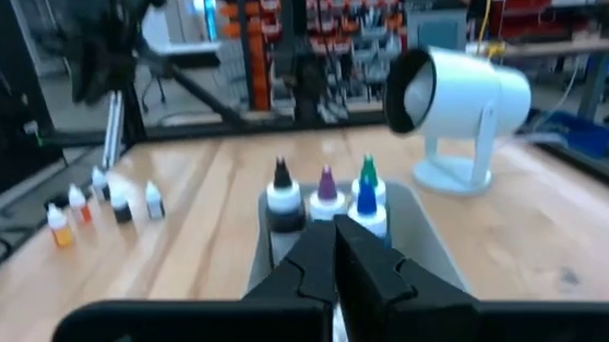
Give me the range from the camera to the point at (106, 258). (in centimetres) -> 38.0 cm
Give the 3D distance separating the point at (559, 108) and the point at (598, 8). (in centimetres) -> 100.2 cm
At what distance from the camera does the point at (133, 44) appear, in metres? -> 0.492 m
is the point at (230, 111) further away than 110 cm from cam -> no
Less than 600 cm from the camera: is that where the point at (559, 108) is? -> yes
